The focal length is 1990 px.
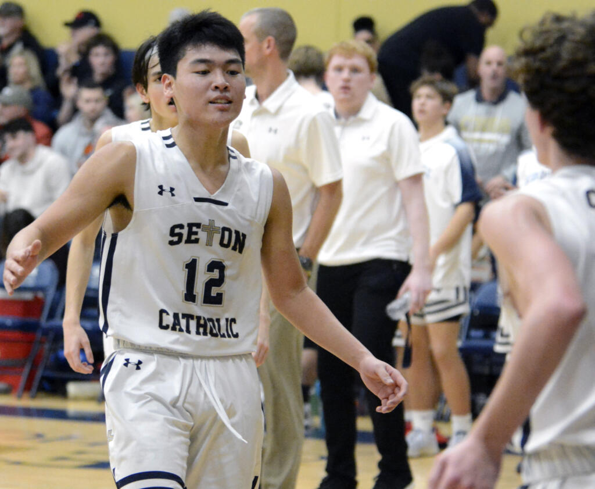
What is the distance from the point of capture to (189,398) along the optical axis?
556cm

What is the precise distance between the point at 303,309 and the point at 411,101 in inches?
477

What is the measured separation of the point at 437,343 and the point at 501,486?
86.4 inches

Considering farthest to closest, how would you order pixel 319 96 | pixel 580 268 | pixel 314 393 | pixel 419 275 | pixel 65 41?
pixel 65 41
pixel 314 393
pixel 319 96
pixel 419 275
pixel 580 268

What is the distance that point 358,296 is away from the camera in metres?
10.4

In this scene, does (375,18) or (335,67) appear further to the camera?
(375,18)

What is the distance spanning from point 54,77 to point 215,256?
1739 cm

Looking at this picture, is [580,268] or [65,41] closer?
[580,268]

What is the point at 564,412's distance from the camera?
372 cm

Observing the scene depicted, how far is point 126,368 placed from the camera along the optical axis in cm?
561

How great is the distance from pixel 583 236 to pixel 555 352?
399mm

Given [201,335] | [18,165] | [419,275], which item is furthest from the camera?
[18,165]

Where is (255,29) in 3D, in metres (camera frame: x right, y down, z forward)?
(-0.20, -1.05, 9.74)

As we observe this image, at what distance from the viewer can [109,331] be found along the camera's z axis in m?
5.78

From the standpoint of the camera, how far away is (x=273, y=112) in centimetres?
974

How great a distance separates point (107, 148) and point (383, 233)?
4995 millimetres

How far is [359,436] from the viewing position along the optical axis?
14426 mm

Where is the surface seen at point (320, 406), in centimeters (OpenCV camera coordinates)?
(18, 128, 1577)

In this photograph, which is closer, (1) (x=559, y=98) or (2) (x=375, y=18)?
(1) (x=559, y=98)

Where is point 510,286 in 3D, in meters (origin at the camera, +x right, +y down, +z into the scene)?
(0.42, 0.08, 3.92)

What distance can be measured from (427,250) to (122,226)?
4607 millimetres

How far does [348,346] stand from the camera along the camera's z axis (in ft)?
19.4

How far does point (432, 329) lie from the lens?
1318 centimetres
